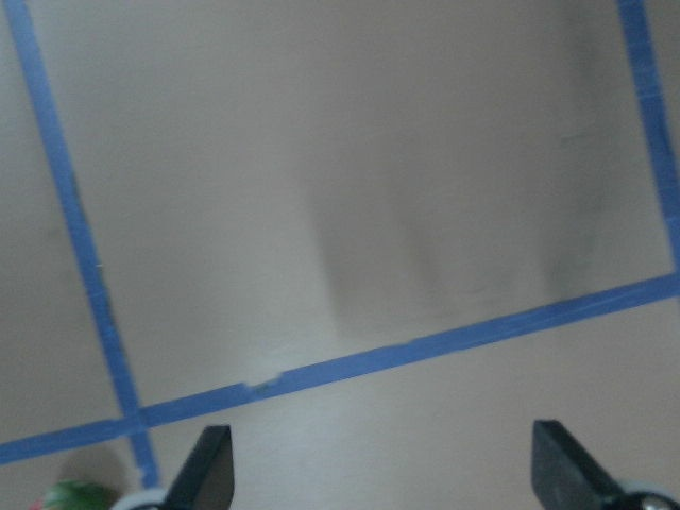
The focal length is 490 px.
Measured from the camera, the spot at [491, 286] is 20.6 cm away.
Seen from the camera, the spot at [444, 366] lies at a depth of 21.1 cm.
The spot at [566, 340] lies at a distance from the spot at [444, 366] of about 5.2 cm.
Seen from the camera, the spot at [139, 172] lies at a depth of 21.0 cm.
